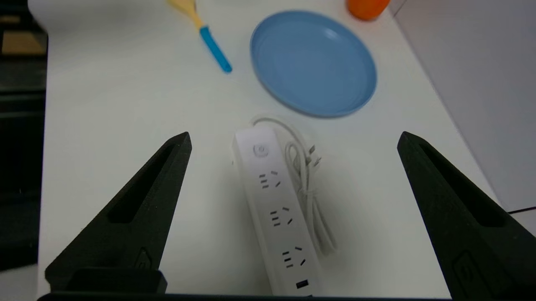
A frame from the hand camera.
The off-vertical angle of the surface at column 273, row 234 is 88 degrees.
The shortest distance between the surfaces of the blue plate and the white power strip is 2.5 inches.
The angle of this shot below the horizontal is 61 degrees.
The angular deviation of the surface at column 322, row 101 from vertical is 85 degrees.
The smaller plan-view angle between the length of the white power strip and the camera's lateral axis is 73 degrees.
